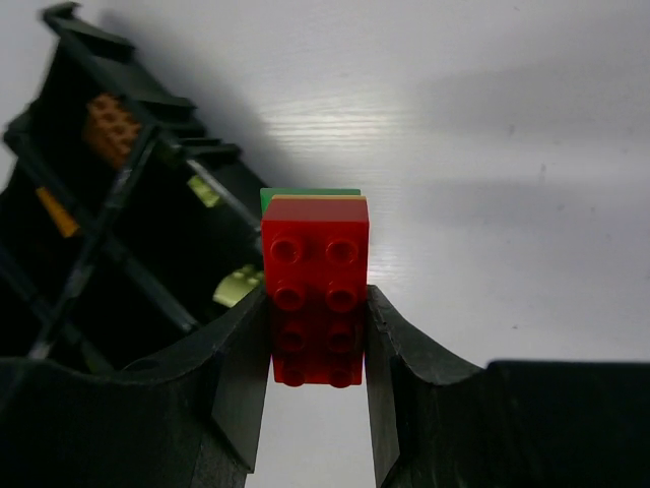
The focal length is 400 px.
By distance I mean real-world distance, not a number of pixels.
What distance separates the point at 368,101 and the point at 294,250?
8.72 inches

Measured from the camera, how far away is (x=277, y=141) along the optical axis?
0.349 metres

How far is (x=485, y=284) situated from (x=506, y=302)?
2.1 cm

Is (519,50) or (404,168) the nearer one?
(519,50)

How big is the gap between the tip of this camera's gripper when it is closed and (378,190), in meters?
0.193

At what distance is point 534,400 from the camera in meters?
0.032

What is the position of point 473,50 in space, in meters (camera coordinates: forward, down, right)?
(0.279, -0.135, 0.099)

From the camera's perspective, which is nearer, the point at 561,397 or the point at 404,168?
the point at 561,397

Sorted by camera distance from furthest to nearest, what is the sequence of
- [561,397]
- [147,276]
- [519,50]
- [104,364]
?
[104,364] > [147,276] > [519,50] > [561,397]

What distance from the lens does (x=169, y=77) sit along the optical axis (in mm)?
372

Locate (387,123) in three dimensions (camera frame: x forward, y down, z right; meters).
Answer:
(0.312, -0.093, 0.043)

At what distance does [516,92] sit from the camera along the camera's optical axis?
27.5cm

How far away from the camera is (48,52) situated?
0.416 meters

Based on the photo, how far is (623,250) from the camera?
276 millimetres

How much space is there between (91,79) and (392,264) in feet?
1.148

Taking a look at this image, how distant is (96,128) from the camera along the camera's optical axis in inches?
15.46

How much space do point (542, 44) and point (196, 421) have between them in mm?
303

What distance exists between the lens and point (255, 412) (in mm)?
112

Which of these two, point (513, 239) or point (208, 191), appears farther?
point (208, 191)

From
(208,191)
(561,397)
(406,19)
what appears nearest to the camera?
(561,397)

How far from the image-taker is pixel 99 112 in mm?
379

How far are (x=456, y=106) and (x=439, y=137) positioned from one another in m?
0.025

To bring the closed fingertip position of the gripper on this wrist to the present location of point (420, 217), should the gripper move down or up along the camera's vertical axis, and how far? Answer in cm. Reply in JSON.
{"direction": "up", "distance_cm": 3.8}

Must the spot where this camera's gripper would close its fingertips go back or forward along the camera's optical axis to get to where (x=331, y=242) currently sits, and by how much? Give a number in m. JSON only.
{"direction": "back", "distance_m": 0.026}

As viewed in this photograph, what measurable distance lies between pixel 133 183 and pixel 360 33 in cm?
21.3

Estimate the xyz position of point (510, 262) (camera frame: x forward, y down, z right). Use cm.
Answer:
(30.4, 1.6, 13.6)

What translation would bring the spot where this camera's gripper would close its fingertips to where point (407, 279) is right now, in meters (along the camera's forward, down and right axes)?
(0.188, 0.013, 0.069)
